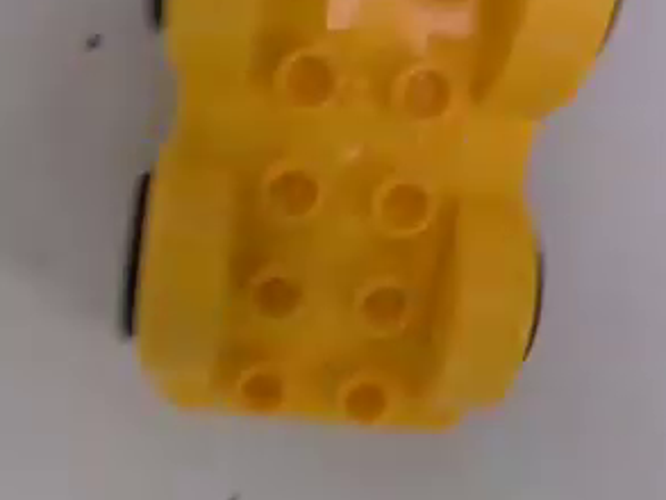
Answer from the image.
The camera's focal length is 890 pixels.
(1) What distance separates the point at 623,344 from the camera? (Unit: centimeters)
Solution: ~16.6 cm
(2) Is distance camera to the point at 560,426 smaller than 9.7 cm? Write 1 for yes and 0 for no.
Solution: 0
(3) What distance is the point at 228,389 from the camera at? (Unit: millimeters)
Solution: ~132 mm
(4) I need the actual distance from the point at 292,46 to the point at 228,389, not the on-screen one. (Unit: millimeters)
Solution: ~51 mm
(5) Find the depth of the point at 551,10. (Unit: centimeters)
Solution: ~10.9 cm
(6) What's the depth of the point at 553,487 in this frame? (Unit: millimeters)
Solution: ~177 mm
